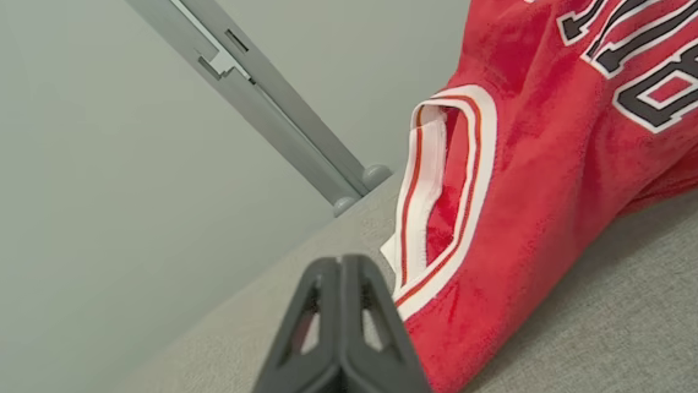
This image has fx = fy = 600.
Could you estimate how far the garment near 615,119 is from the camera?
242 millimeters

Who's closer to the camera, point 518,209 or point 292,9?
Point 518,209

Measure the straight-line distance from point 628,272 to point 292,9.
547 millimeters

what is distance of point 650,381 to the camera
214 millimeters

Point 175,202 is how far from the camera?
783 millimeters

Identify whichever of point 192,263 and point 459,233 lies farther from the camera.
Point 192,263

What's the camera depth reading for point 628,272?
252 millimeters

